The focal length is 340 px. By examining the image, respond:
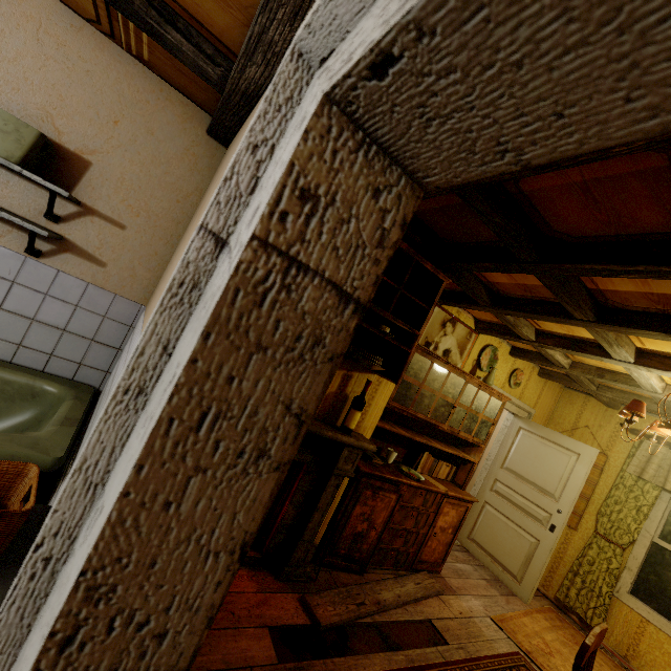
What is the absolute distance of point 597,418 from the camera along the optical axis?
16.5 ft

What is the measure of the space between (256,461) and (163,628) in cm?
28

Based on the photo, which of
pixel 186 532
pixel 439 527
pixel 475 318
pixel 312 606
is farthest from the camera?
pixel 475 318

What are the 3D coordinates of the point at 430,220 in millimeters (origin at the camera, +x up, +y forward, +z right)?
(819, 2395, 677)

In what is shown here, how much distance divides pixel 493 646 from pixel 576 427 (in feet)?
11.2

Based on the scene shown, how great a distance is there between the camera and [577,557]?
457 cm

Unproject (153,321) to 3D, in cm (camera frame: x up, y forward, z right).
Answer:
(2, 56, -30)

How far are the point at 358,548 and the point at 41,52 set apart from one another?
430 centimetres

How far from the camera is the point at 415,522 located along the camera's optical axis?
351 cm

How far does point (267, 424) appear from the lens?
528 millimetres

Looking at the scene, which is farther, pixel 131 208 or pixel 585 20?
pixel 131 208

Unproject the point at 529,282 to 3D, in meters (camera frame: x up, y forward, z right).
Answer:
(0.41, 2.58, 1.50)

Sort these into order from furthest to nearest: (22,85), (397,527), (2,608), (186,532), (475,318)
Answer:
(475,318) > (397,527) > (22,85) > (2,608) > (186,532)

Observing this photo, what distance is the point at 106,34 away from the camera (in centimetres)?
207

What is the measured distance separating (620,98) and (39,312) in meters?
2.93

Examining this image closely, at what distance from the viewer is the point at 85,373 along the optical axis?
2.41 metres

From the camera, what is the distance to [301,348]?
1.73ft

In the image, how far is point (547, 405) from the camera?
17.7ft

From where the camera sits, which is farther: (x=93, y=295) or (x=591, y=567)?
(x=591, y=567)

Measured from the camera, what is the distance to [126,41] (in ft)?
6.72

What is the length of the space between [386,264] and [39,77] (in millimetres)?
2742

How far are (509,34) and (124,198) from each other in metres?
2.67

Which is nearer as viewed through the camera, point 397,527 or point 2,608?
point 2,608
